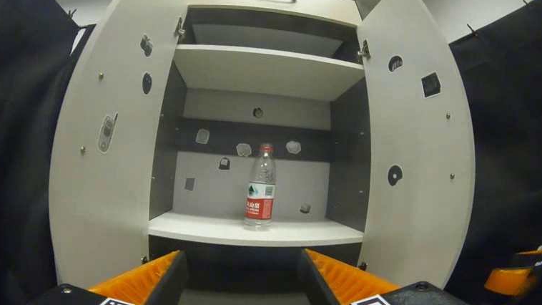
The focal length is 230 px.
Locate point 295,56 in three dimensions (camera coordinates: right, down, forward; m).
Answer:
(0.062, -0.249, 0.482)

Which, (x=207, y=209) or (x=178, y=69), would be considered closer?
(x=178, y=69)

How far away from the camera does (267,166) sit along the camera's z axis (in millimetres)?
522

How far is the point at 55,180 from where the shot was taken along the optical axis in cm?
14.2

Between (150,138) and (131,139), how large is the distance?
0.07 m

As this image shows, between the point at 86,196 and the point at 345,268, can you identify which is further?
the point at 86,196

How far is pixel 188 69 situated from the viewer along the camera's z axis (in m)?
0.55

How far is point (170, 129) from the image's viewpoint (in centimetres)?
55.8

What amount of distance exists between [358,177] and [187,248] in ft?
1.75

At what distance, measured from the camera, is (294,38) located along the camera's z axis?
608mm

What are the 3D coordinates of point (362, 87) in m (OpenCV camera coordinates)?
(0.241, -0.184, 0.536)

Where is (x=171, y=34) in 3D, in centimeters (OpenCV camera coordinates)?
(-20.4, -28.4, 39.3)

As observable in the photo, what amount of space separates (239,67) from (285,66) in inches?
4.62

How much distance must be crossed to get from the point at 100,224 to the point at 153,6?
0.39 metres

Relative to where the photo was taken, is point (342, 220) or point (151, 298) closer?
point (151, 298)

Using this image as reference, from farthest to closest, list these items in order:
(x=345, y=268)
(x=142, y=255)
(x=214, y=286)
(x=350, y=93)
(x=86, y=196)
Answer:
(x=350, y=93) > (x=214, y=286) > (x=142, y=255) > (x=86, y=196) > (x=345, y=268)

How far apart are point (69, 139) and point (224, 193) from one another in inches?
21.43

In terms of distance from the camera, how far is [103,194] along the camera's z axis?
23.1cm

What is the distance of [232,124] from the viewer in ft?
2.31

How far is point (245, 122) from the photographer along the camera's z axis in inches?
27.96

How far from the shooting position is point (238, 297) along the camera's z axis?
0.46 meters

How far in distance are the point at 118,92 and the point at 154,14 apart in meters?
0.18

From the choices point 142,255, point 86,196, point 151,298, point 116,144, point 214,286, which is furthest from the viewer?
point 214,286
